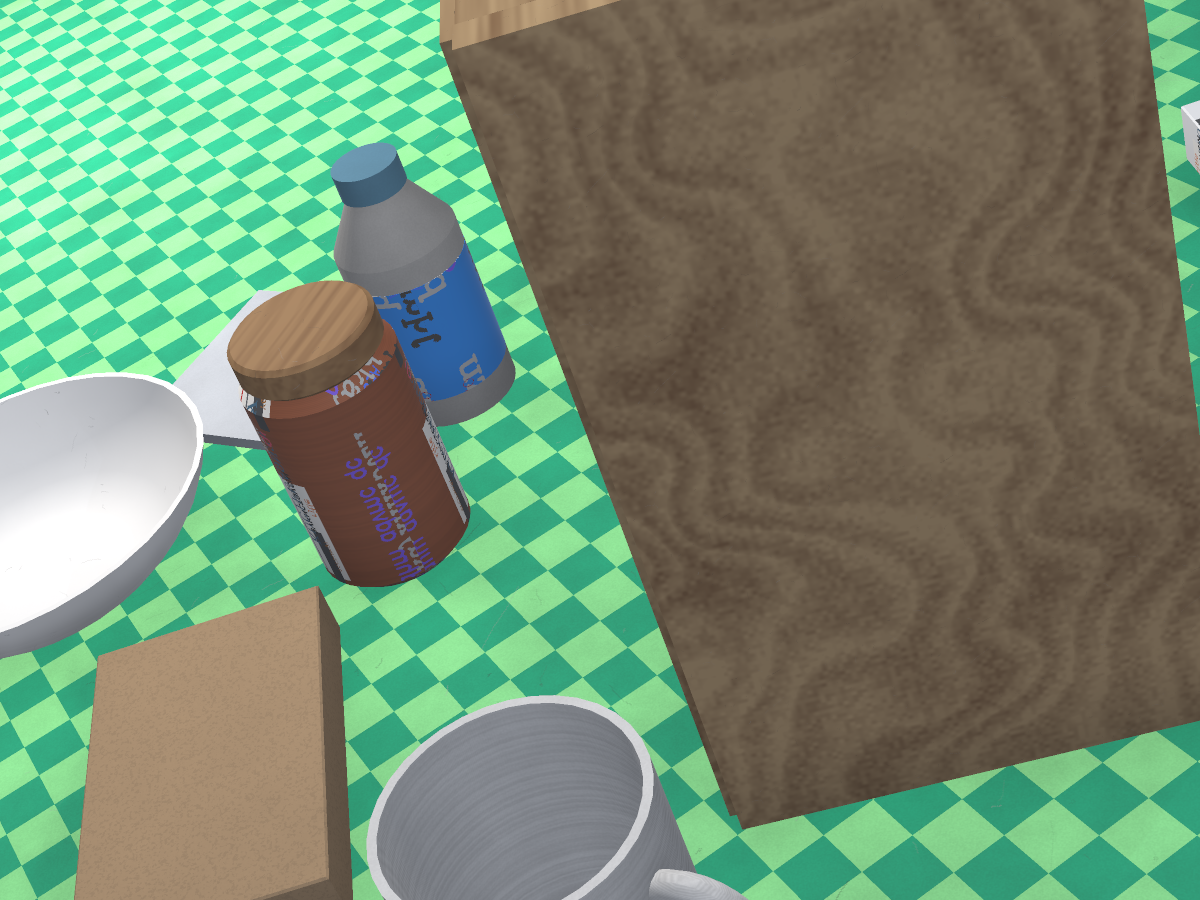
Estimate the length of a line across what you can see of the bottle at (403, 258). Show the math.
Real span ≈ 13.2 cm
Edge pixels: (358, 148), (469, 419)
Span in pixels = sqrt((469 - 358)^2 + (419 - 148)^2) = 293 px
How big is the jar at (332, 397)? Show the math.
Real span ≈ 12.8 cm
Edge pixels: (281, 293), (421, 574)
Span in pixels = sqrt((421 - 281)^2 + (574 - 293)^2) = 314 px
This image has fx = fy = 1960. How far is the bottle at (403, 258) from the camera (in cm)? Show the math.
Distance = focal length * real span / span in pixels = 1960 * 13.2 / 293 = 88.3 cm
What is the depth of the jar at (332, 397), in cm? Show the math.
Distance = focal length * real span / span in pixels = 1960 * 12.8 / 314 = 79.9 cm
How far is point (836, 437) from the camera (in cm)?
56.2
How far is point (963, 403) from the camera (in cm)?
55.7
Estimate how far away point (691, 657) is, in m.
0.611
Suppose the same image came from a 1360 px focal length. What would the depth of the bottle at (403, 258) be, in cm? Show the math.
Distance = focal length * real span / span in pixels = 1360 * 13.2 / 293 = 61.3 cm
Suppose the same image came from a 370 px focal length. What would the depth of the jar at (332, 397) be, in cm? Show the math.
Distance = focal length * real span / span in pixels = 370 * 12.8 / 314 = 15.1 cm
